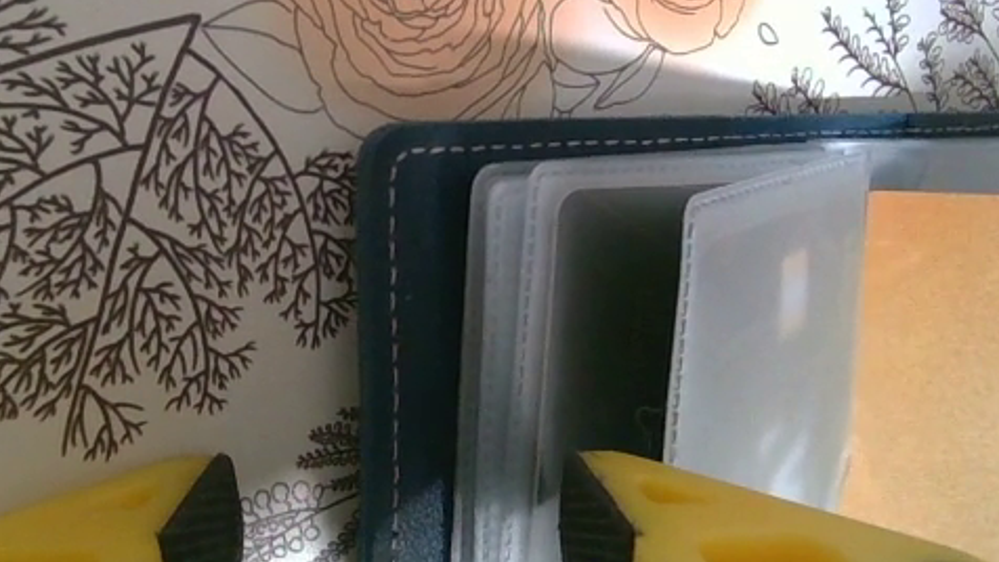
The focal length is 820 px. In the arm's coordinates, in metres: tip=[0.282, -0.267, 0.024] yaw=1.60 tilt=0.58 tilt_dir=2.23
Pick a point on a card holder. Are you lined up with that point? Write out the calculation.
Card holder: pixel (389, 378)
Going straight down, the gripper lands at: (382, 473)
Gap right in the picture ≈ 0.001 m
Gap up in the picture ≈ 0.011 m
Picture right, in the arm's axes = (cos(yaw), sin(yaw)) = (cos(1.60), sin(1.60)) = (-0.029, 1.000)
Picture up, in the arm's axes = (-sin(yaw), cos(yaw)) = (-1.000, -0.029)
Move = gap right * picture right + gap up * picture up = 0.001 * (-0.029, 1.000) + 0.011 * (-1.000, -0.029) = (-0.011, 0.001) m
Target = tip + move = (0.282, -0.267) + (-0.011, 0.001) = (0.271, -0.266) m
Length of the move = sqrt((-0.011)^2 + 0.001^2) = 0.011 m
Lined up (within 0.02 m)? 0.011 < 0.02, so yes
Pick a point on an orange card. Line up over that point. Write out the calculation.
Orange card: pixel (955, 357)
Going straight down, the gripper lands at: (382, 473)
Gap right in the picture ≈ 0.090 m
Gap up in the picture ≈ 0.003 m
Picture right, in the arm's axes = (cos(yaw), sin(yaw)) = (cos(1.60), sin(1.60)) = (-0.029, 1.000)
Picture up, in the arm's axes = (-sin(yaw), cos(yaw)) = (-1.000, -0.029)
Move = gap right * picture right + gap up * picture up = 0.090 * (-0.029, 1.000) + 0.003 * (-1.000, -0.029) = (-0.006, 0.090) m
Target = tip + move = (0.282, -0.267) + (-0.006, 0.090) = (0.276, -0.177) m
Length of the move = sqrt((-0.006)^2 + 0.090^2) = 0.090 m
Lined up already (within 0.02 m)? 0.090 >= 0.02, so no
